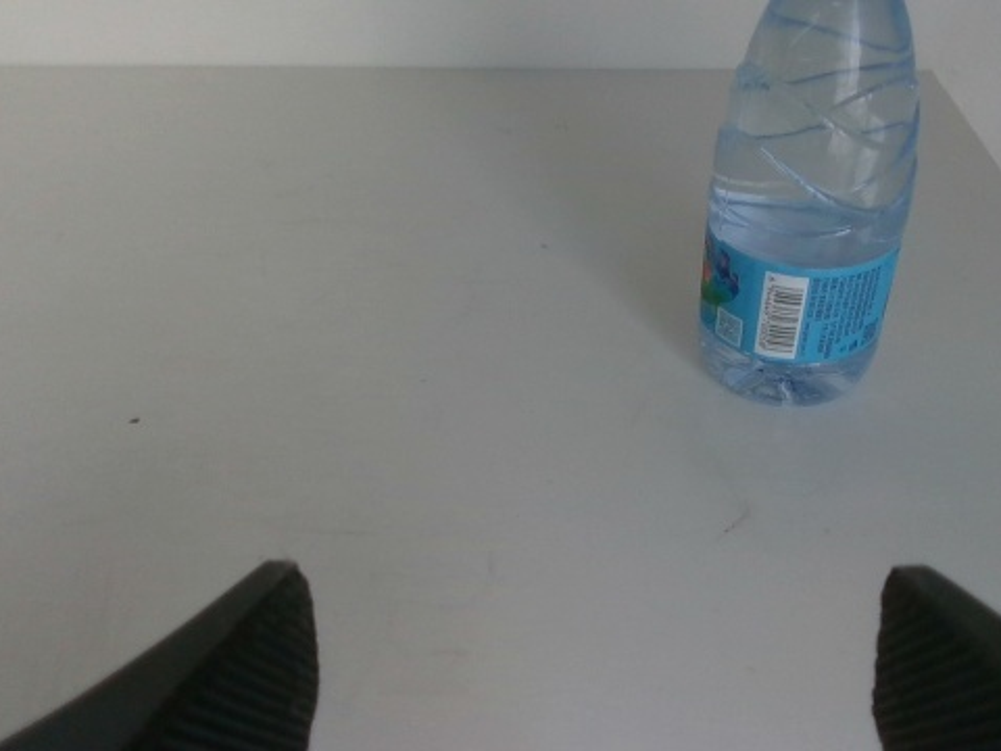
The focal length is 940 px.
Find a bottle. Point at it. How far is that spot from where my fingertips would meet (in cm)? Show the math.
Where the fingertips would meet: at (604, 624), depth ~ 11.9 cm
Bottle: at (818, 134), depth ~ 28.6 cm
Forward = object depth - fingertip depth = 28.6 - 11.9 = 16.7 cm
Right of the fingertips ~ 7.4 cm
Down from the fingertips ~ -10.4 cm
Straight-line distance = sqrt(forward**2 + right**2 + down**2) = sqrt(16.7**2 + 7.4**2 + (-10.4)**2) = 21.0 cm
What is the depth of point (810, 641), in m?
0.271
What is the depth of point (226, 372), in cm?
36.5
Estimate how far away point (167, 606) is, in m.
0.281
